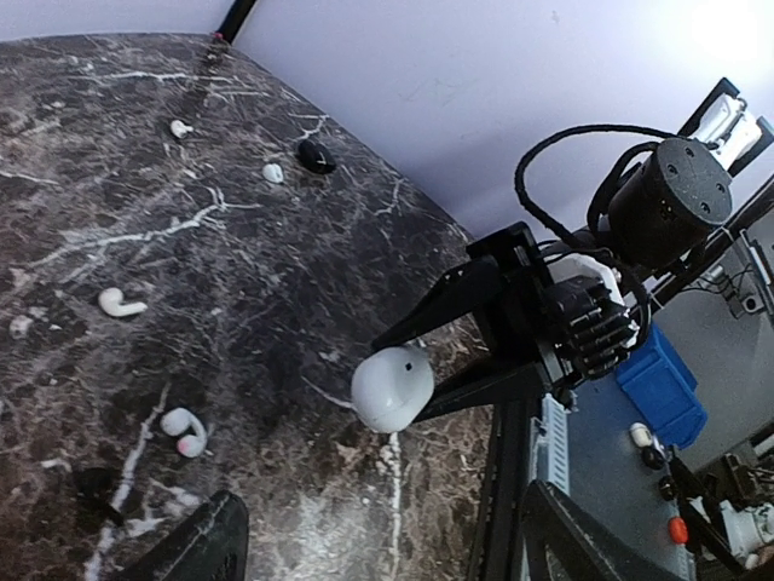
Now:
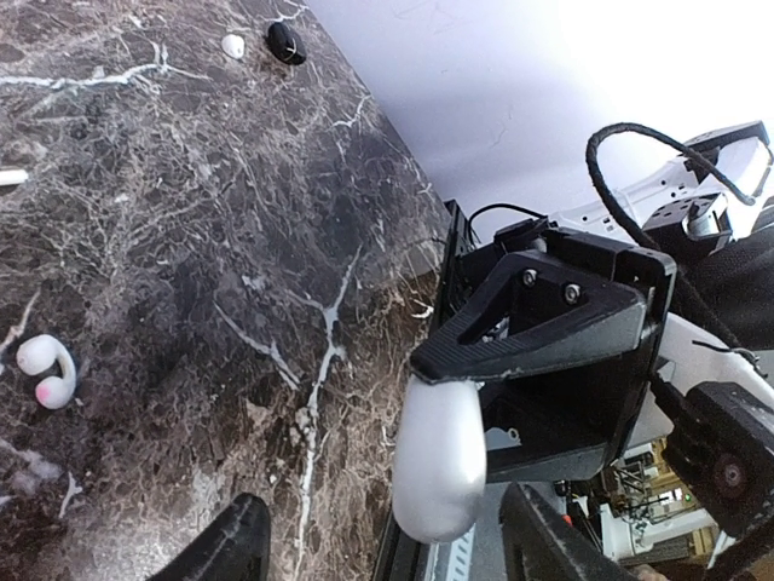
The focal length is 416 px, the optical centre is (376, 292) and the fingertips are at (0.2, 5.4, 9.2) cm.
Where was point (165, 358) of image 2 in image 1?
[269, 418]
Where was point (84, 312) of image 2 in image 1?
[204, 393]
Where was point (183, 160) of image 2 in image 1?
[256, 275]
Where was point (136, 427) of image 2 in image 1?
[253, 468]
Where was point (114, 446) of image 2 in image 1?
[238, 481]
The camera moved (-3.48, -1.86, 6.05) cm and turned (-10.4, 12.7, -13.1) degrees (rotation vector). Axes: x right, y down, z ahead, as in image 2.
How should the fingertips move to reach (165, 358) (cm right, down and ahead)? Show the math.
In image 1: (269, 418)
Lens distortion: noticeable, but triangulation still works here
Corrected for the turn = (269, 418) rotated by (10.4, -12.7, 13.1) degrees = (150, 308)
Disparity in y = 308 − 358 = -50 px
Pixels from centre = 308 − 292 = 16 px
Depth = (focal length × move down − pixels from centre × move ahead) ÷ disparity = (416 × (-1.86) − 16 × 6.05) ÷ (-50) = (-773.76 − 96.8) ÷ (-50) = -870.56 ÷ (-50) = 17.4 cm
Right of the camera ≈ -9.8 cm
Down from the camera ≈ 3.1 cm
From the fingertips = (right, down, depth) − fingertips = (-9.8, 3.1, 17.4) − (0.2, 5.4, 9.2) = (-10.0, -2.3, 8.2) cm
Between the fingers? no
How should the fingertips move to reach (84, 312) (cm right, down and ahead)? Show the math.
In image 1: (204, 393)
Lens distortion: noticeable, but triangulation still works here
Corrected for the turn = (204, 393) rotated by (10.4, -12.7, 13.1) degrees = (76, 267)
Disparity in y = 267 − 312 = -45 px
Pixels from centre = 267 − 292 = -25 px
Depth = (focal length × move down − pixels from centre × move ahead) ÷ disparity = (416 × (-1.86) − (-25) × 6.05) ÷ (-45) = (-773.76 − (-151.25)) ÷ (-45) = -622.51 ÷ (-45) = 13.8 cm
Right of the camera ≈ -11.8 cm
Down from the camera ≈ 0.8 cm
From the fingertips = (right, down, depth) − fingertips = (-11.8, 0.8, 13.8) − (0.2, 5.4, 9.2) = (-12.0, -4.6, 4.6) cm
Between the fingers? no
